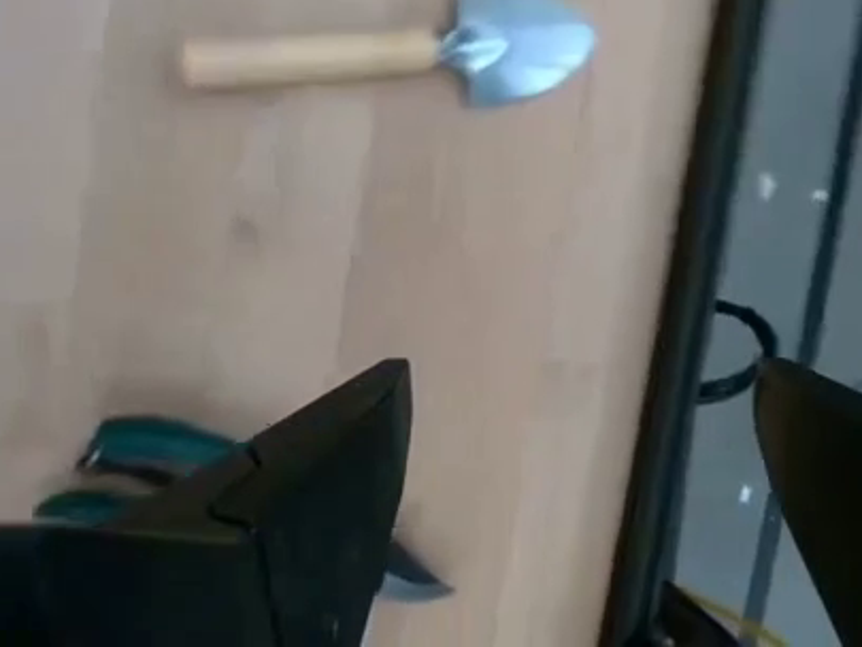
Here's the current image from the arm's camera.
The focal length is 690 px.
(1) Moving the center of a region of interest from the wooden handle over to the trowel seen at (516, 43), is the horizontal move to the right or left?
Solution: right
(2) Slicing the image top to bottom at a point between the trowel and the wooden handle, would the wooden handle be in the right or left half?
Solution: left
